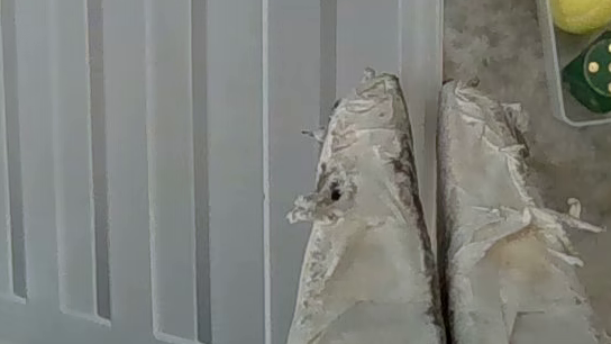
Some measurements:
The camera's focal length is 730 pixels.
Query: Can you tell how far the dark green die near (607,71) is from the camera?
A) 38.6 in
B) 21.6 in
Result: B
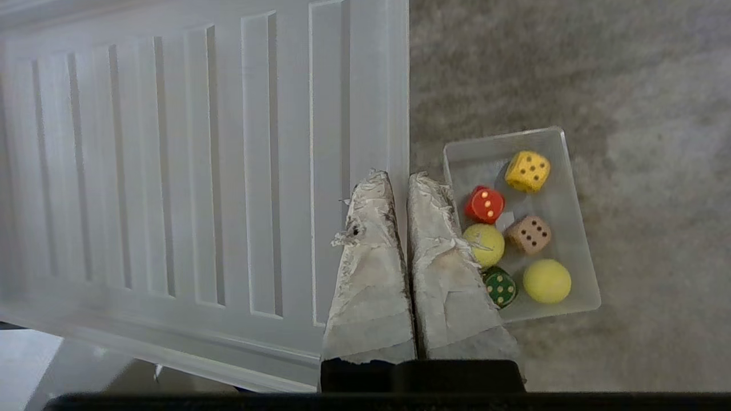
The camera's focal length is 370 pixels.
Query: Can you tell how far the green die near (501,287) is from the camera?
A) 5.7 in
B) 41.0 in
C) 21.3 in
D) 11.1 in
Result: C
